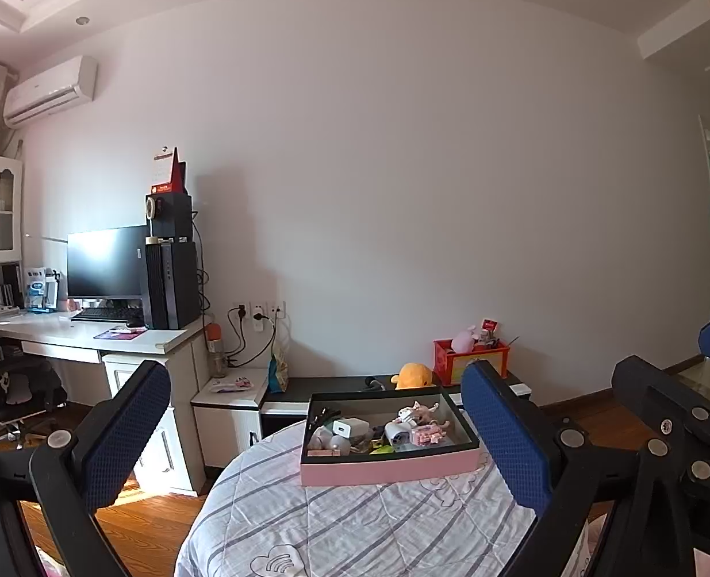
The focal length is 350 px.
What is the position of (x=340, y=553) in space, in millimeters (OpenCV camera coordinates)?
(-6, 325, 343)

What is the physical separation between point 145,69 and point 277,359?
5.864ft

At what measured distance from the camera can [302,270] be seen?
1.67m

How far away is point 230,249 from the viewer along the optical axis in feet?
5.36

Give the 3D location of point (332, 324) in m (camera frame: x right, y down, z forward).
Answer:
(-0.109, 0.176, 1.700)

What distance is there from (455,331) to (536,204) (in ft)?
2.66

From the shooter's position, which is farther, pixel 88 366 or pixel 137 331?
pixel 88 366

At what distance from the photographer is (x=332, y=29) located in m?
1.53

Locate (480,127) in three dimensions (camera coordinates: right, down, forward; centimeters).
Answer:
(68.4, -82.5, 164.3)

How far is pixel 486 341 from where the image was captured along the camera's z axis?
5.449 feet

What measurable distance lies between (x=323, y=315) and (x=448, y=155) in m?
1.01

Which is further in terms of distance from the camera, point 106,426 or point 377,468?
point 377,468

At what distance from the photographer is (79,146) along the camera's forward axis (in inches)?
59.47

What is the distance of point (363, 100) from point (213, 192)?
0.88m

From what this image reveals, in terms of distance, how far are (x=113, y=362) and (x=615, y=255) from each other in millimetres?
2684

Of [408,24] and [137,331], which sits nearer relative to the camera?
[137,331]

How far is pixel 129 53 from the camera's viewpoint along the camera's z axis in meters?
1.46

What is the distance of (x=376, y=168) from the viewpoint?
1.64 meters

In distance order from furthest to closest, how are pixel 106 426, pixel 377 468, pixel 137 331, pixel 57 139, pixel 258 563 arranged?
pixel 57 139 → pixel 137 331 → pixel 377 468 → pixel 258 563 → pixel 106 426

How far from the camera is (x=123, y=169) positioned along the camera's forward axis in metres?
1.55

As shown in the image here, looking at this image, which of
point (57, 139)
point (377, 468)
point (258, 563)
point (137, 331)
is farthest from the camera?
point (57, 139)

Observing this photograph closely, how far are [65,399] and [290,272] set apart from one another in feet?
4.65

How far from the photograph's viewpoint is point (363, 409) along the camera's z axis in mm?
716
